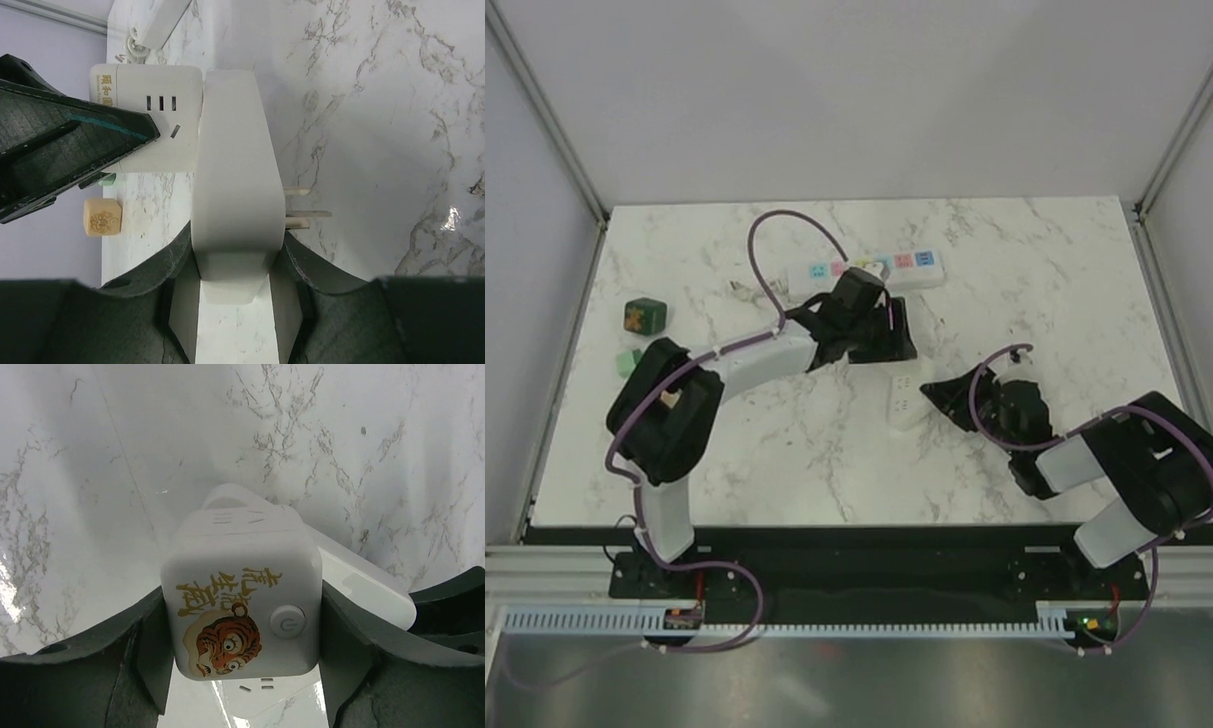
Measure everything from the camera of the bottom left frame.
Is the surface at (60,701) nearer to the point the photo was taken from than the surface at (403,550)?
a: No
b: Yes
b

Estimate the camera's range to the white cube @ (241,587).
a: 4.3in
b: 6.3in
a

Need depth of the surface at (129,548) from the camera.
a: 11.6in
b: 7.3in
b

